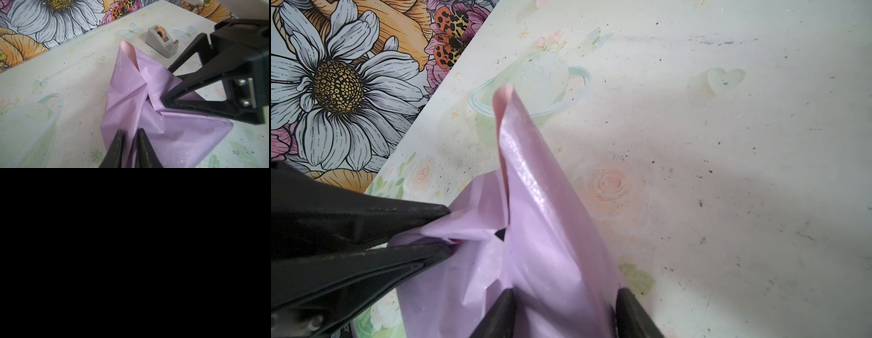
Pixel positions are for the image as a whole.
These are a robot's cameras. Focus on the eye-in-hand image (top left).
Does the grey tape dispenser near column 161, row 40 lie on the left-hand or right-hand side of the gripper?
Right
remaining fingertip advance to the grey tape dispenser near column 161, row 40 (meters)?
0.282 meters
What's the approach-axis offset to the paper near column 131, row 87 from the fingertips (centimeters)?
2.8 centimeters
